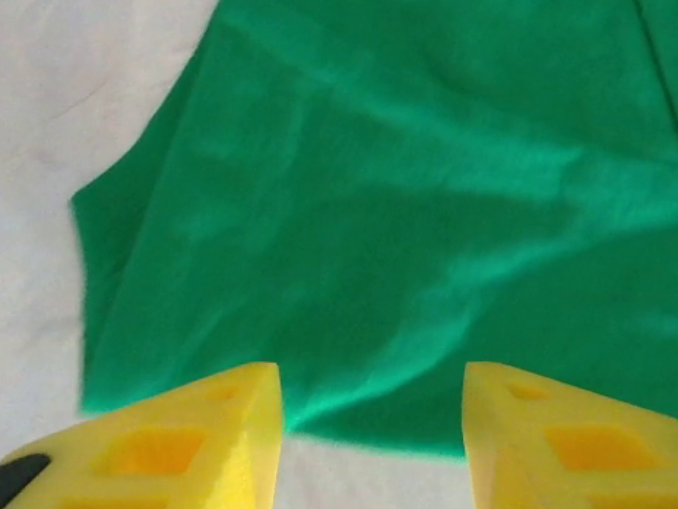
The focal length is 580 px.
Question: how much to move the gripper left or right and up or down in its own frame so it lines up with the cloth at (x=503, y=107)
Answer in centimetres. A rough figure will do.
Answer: Right by 3 centimetres, up by 3 centimetres

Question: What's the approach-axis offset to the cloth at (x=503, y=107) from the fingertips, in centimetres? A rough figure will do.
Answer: 5 centimetres

